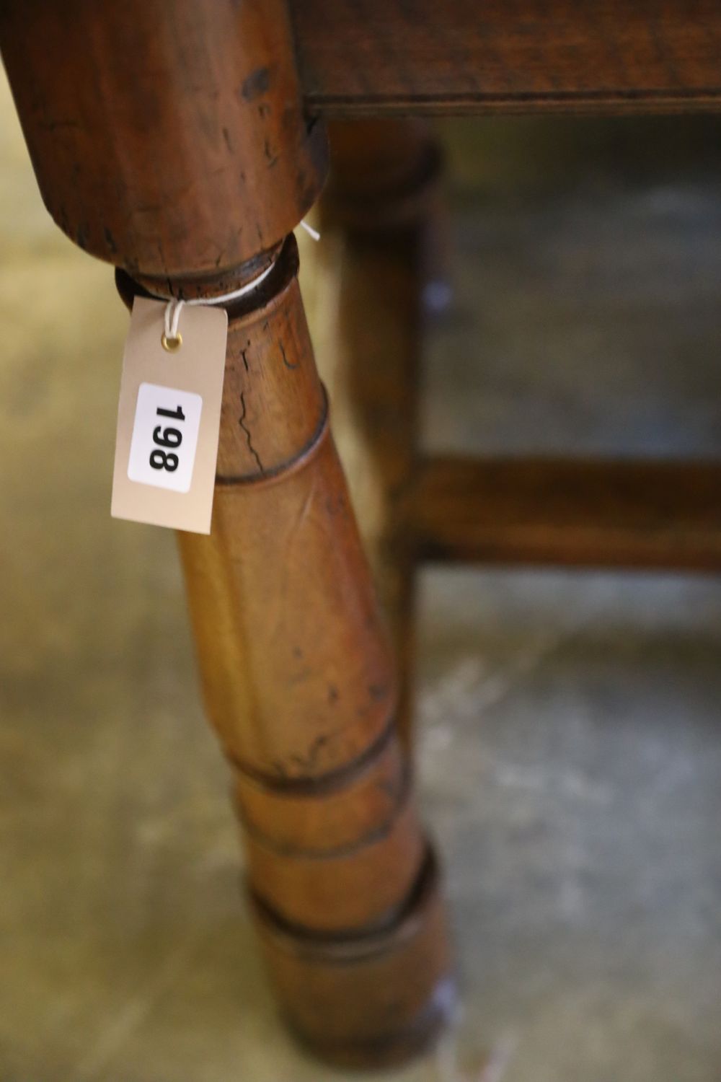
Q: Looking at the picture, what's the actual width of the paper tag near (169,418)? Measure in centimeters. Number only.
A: 3.0
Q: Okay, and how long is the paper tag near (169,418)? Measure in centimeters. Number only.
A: 6.4
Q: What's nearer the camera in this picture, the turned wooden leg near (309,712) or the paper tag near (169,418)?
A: paper tag
